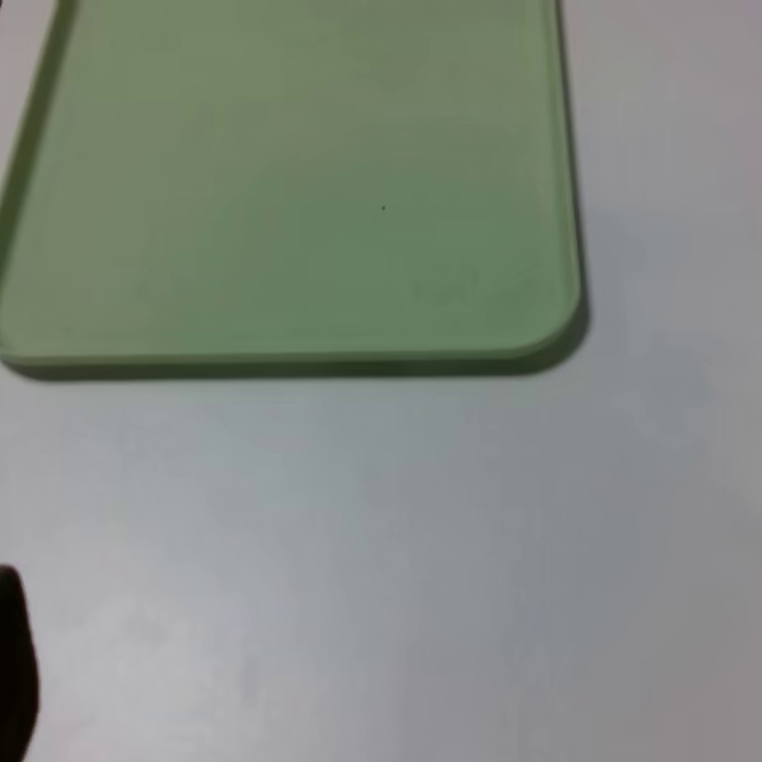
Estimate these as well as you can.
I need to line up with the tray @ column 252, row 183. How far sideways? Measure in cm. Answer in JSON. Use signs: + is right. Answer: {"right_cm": -6.3}
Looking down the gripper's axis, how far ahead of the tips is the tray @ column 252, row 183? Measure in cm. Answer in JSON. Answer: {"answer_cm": 31.8}
